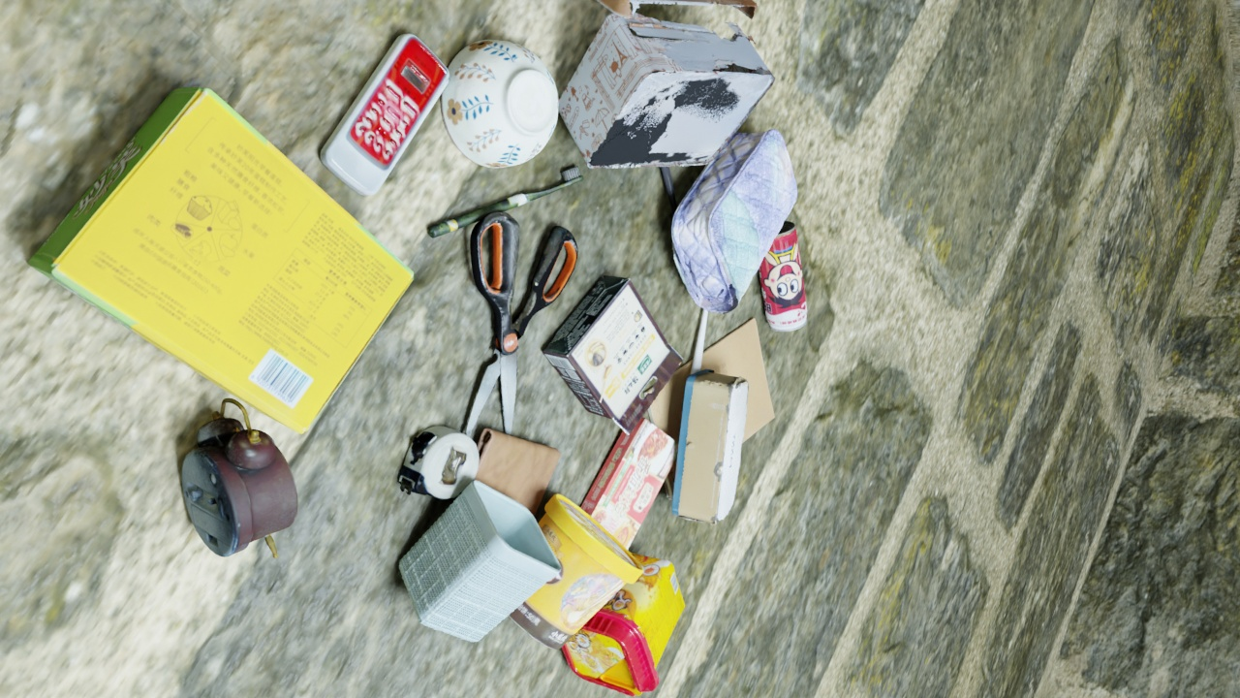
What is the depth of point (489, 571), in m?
0.770
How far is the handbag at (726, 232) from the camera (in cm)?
101.5
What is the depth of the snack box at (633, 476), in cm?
100.2
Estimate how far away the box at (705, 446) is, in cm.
103.8
